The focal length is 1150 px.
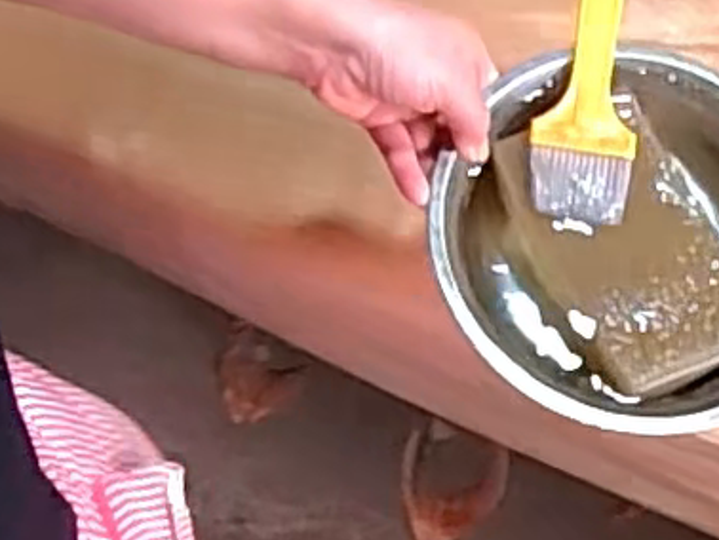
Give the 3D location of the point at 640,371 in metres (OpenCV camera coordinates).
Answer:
(0.126, 0.046, 0.511)

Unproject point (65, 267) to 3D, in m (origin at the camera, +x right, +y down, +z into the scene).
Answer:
(-0.357, -0.004, 1.413)

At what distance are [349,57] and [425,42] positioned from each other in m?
0.034

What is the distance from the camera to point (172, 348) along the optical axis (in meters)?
1.423

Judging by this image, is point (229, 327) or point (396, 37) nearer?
point (396, 37)

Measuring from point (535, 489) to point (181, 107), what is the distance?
78.1 centimetres

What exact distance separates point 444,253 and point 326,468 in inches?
35.91

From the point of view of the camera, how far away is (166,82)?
2.434 feet

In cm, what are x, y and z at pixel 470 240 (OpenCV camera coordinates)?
(5.6, -1.5, 57.1)

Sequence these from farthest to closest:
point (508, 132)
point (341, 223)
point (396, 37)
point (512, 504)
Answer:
point (512, 504)
point (341, 223)
point (508, 132)
point (396, 37)

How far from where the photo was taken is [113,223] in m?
0.865

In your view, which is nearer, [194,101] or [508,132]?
[508,132]

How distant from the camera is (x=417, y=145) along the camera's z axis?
0.541 meters

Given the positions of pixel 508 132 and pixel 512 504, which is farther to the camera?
pixel 512 504

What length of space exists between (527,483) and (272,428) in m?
0.316

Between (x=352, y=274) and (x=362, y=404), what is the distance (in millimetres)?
696

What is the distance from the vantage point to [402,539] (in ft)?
4.480

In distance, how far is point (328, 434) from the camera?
1.406 m

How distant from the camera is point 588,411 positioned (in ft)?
1.622

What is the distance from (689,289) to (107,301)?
100.3 centimetres

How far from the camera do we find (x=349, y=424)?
140.6 cm

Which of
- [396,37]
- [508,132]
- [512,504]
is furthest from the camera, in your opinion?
[512,504]

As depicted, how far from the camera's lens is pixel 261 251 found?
0.769 metres
